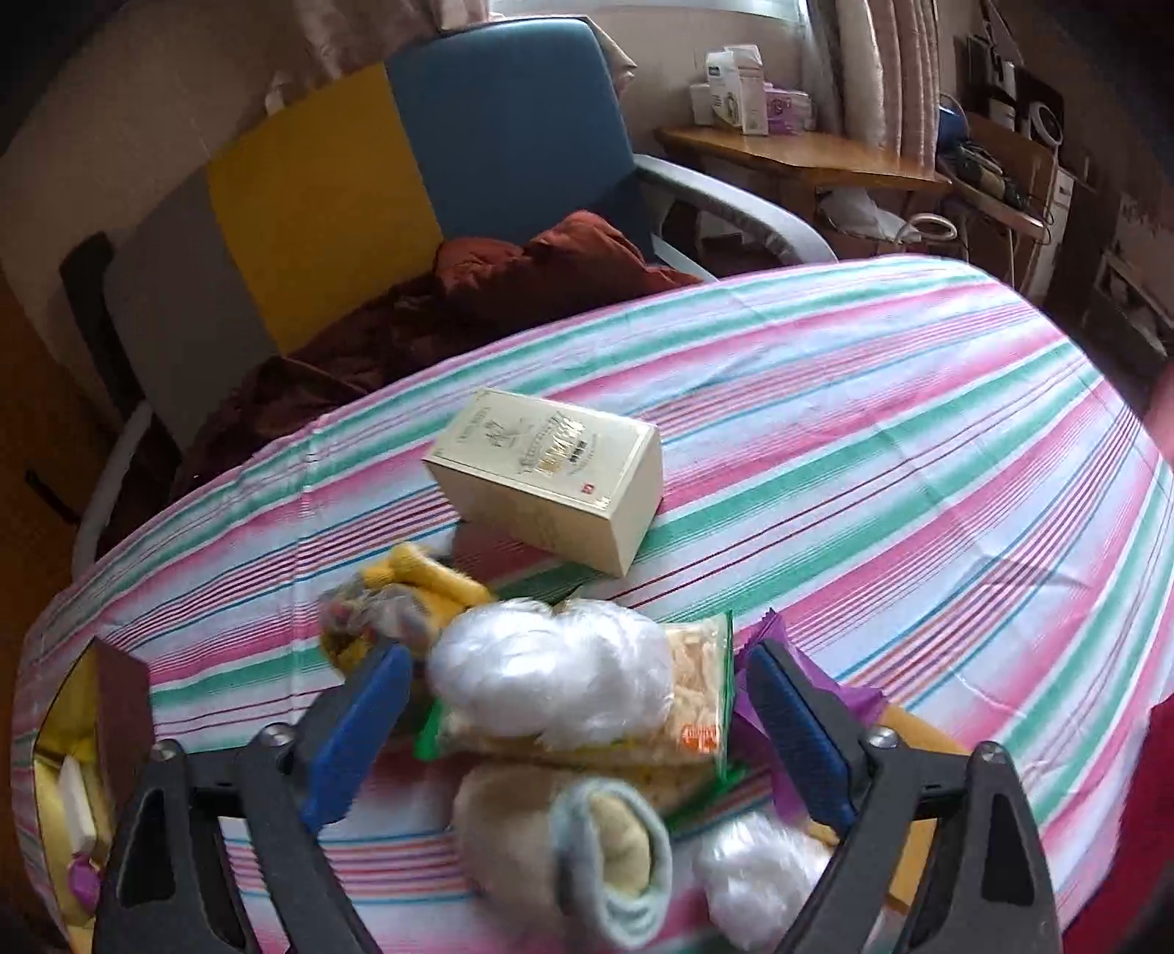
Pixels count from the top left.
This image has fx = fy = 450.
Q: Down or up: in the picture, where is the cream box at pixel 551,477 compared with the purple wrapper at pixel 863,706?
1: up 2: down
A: 1
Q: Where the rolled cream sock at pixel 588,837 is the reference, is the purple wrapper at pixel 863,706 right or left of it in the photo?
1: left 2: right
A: 2
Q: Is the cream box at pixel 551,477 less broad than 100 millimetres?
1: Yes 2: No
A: 1
